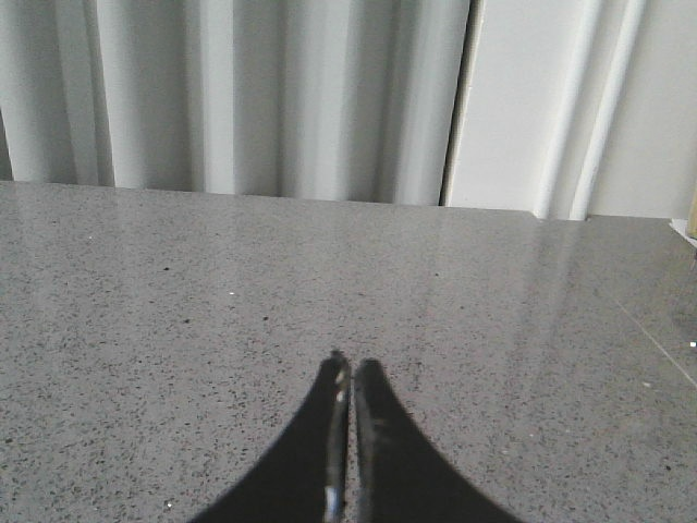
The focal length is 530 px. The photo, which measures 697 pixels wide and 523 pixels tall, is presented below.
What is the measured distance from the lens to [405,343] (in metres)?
0.411

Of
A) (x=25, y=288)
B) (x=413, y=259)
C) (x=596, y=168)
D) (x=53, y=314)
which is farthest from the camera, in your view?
(x=596, y=168)

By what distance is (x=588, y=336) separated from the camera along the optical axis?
0.444 m

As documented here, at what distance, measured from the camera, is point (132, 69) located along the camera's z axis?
621 millimetres

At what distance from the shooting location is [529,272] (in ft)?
1.784

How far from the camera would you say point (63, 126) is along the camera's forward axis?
666mm

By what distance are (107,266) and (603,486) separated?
1.386 ft

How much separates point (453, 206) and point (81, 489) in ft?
1.793

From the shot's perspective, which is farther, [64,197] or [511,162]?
[511,162]

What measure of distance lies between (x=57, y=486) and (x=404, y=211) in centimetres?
48.9

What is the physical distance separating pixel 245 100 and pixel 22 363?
39.7 cm

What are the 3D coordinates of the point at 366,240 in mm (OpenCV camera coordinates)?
(15, -11, 586)

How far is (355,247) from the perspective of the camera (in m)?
0.565

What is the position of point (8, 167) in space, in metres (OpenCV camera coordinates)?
(-0.420, -0.101, 0.656)

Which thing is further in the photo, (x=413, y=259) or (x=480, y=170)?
(x=480, y=170)

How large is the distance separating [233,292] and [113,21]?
35.6 centimetres

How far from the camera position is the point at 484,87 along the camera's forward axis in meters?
0.646

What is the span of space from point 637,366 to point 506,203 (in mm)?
335

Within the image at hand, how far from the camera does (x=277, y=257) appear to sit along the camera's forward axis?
52.9cm

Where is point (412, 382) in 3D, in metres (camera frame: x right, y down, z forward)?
(0.041, 0.092, 0.369)

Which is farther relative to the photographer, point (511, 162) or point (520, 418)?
point (511, 162)

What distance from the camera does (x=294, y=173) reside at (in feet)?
2.305

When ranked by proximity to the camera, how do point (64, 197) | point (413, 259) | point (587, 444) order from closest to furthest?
point (587, 444) < point (413, 259) < point (64, 197)
